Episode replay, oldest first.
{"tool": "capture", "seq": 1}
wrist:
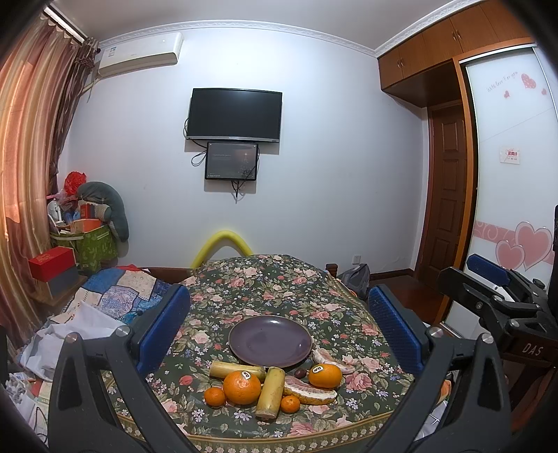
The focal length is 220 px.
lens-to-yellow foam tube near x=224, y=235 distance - 5.5 feet.
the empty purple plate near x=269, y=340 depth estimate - 1.5 feet.
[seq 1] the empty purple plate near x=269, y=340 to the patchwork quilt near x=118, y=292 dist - 2.7 feet.
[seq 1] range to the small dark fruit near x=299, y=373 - 1.2 feet.
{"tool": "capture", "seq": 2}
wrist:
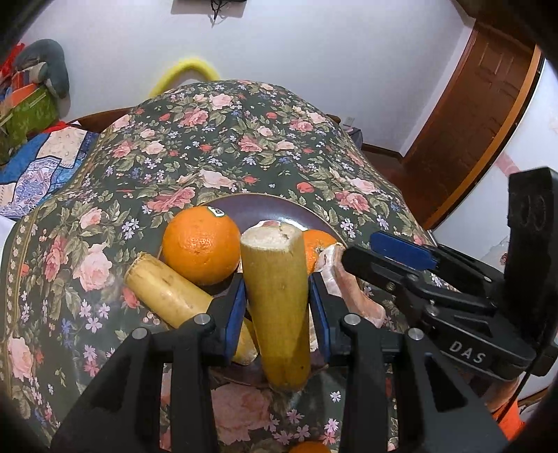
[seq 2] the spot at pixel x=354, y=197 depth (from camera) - 1.1 feet.
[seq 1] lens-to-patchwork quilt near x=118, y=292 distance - 2.6 feet.
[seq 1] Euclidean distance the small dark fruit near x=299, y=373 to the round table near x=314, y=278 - 1.7 feet.
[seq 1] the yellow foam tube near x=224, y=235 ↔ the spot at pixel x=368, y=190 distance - 4.5 feet.
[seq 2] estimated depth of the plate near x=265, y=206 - 0.8 feet.
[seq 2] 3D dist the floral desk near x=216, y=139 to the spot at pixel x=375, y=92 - 5.4 feet.
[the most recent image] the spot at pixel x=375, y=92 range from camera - 4.5 feet.
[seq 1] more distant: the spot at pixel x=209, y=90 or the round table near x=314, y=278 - The spot at pixel x=209, y=90.
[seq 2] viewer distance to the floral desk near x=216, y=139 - 1.2 feet.
